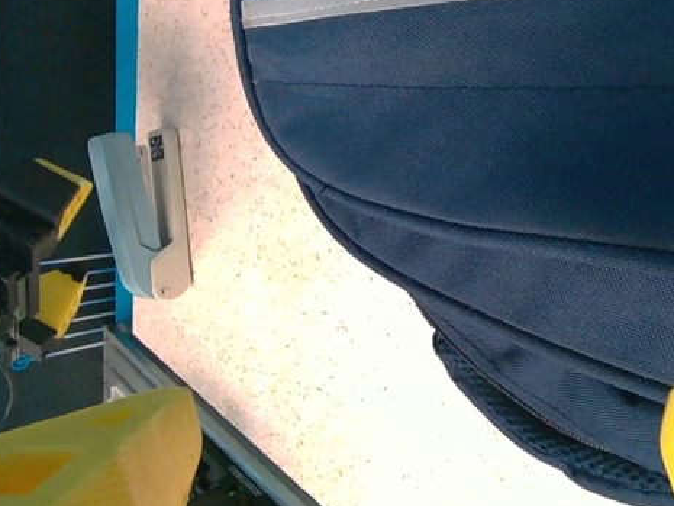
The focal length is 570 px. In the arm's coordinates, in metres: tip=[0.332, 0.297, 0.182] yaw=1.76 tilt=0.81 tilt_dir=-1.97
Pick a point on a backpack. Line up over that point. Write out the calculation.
Backpack: at (564, 213)
Spot straight below the gripper: (591, 335)
Error right in the picture: about 0.001 m
Error up in the picture: about 0.030 m
Picture right, in the arm's axes = (cos(yaw), sin(yaw)) = (cos(1.76), sin(1.76)) = (-0.188, 0.982)
Picture up, in the arm's axes = (-sin(yaw), cos(yaw)) = (-0.982, -0.188)
Move = error right * picture right + error up * picture up = 0.001 * (-0.188, 0.982) + 0.030 * (-0.982, -0.188) = (-0.030, -0.005) m
Target = tip + move = (0.332, 0.297) + (-0.030, -0.005) = (0.302, 0.292) m
Length of the move = sqrt((-0.030)^2 + (-0.005)^2) = 0.030 m
Lined up already (within 0.02 m)? 0.030 >= 0.02, so no
